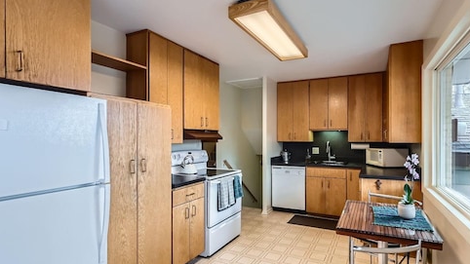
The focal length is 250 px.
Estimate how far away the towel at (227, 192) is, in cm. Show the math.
Opposite edges: (223, 179), (226, 209)
Physical size ≈ 36.8 cm
Apparent size = √((226 - 223)² + (209 - 179)²) = 30 px
Depth = focal length · physical size / apparent size = 250 · 36.8 / 30 = 306.7 cm
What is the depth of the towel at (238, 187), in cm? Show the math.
Opposite edges: (236, 175), (239, 198)
Physical size ≈ 30.6 cm
Apparent size = √((239 - 236)² + (198 - 175)²) = 23 px
Depth = focal length · physical size / apparent size = 250 · 30.6 / 23 = 332.6 cm
